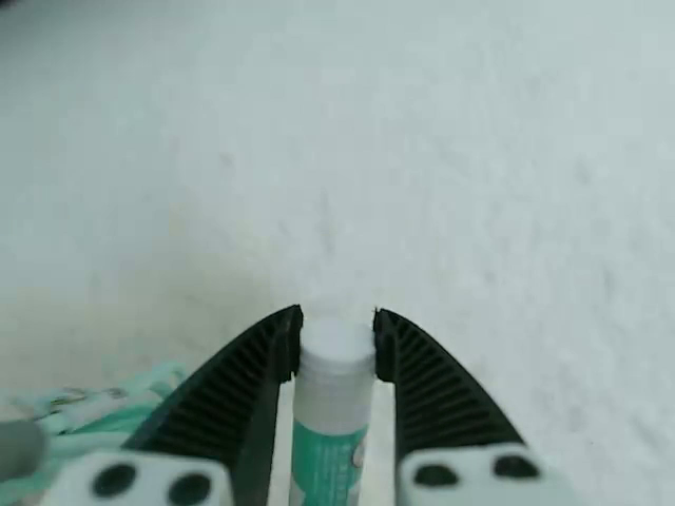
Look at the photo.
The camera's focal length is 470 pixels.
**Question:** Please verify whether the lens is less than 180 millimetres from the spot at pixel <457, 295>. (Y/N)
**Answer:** N

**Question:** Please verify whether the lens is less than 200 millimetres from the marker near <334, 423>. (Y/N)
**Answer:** Y

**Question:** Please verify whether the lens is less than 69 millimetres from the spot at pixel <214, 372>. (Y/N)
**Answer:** N

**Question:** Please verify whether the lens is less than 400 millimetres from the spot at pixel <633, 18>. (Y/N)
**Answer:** Y

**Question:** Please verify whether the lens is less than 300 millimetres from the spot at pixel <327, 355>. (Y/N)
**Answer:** Y

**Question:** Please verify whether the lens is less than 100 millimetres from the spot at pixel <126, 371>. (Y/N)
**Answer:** N

